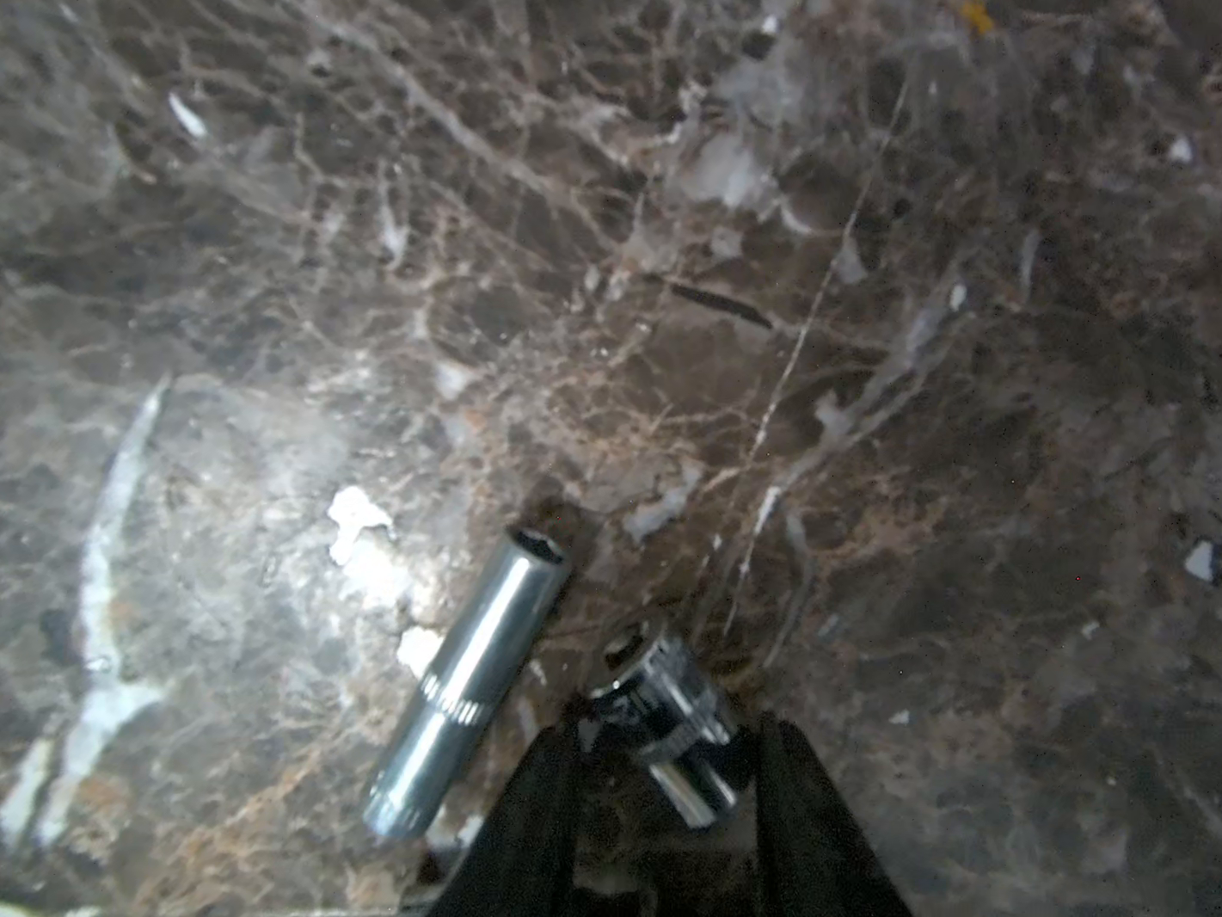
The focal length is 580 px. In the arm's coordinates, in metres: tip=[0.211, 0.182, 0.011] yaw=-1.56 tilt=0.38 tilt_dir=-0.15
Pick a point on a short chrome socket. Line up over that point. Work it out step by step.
Short chrome socket: at (666, 690)
Spot straight below the gripper: (664, 744)
Offset right in the image ≈ 0.000 m
Offset up in the image ≈ 0.011 m
Image right, in the arm's axes = (cos(yaw), sin(yaw)) = (cos(-1.56), sin(-1.56)) = (0.011, -1.000)
Image up, in the arm's axes = (-sin(yaw), cos(yaw)) = (1.000, 0.011)
Move = offset right × image right + offset up × image up = 0.000 × (0.011, -1.000) + 0.011 × (1.000, 0.011) = (0.011, 0.000) m
Goal = tip + move = (0.211, 0.182) + (0.011, 0.000) = (0.222, 0.182) m
Length of the move = √(0.011² + 0.000²) = 0.011 m
Lined up before moving (within 0.02 m)? 0.011 < 0.02, so yes
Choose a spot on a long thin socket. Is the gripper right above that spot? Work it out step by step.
Long thin socket: at (469, 690)
Spot straight below the gripper: (664, 744)
Offset right in the image ≈ -0.029 m
Offset up in the image ≈ 0.012 m
Image right, in the arm's axes = (cos(yaw), sin(yaw)) = (cos(-1.56), sin(-1.56)) = (0.011, -1.000)
Image up, in the arm's axes = (-sin(yaw), cos(yaw)) = (1.000, 0.011)
Move = offset right × image right + offset up × image up = -0.029 × (0.011, -1.000) + 0.012 × (1.000, 0.011) = (0.012, 0.029) m
Goal = tip + move = (0.211, 0.182) + (0.012, 0.029) = (0.223, 0.211) m
Length of the move = √(0.012² + 0.029²) = 0.031 m
Lined up (within 0.02 m)? 0.031 ≥ 0.02, so no
